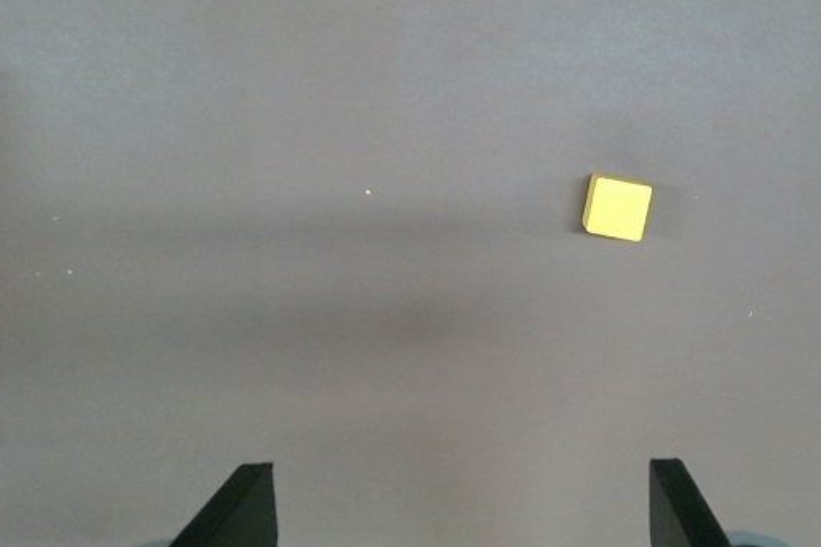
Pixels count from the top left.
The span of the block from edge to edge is 5.5 cm.
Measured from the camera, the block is 56.1 cm away.
